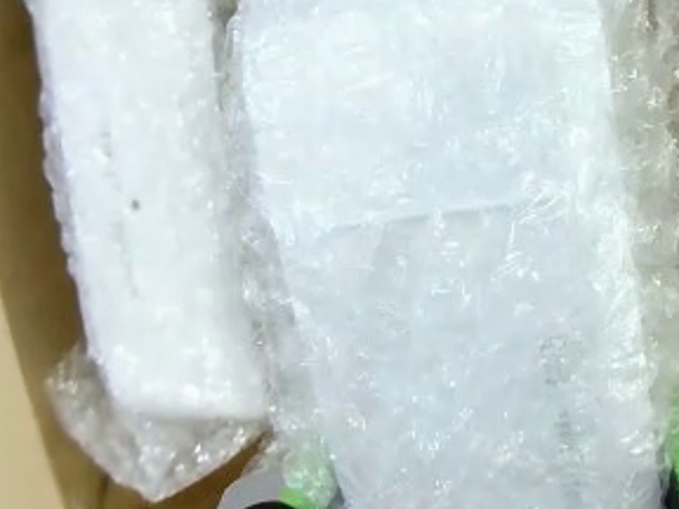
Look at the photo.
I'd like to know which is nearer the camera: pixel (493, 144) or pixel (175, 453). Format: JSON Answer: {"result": "pixel (493, 144)"}
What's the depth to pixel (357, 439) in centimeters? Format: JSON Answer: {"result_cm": 11.3}
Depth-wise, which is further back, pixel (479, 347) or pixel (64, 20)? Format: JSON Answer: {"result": "pixel (64, 20)"}
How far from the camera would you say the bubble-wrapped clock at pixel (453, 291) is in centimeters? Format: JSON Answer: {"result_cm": 10.5}
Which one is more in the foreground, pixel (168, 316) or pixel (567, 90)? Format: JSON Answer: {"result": "pixel (567, 90)"}
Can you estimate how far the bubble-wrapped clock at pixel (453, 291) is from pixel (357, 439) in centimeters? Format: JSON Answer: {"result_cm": 2.5}
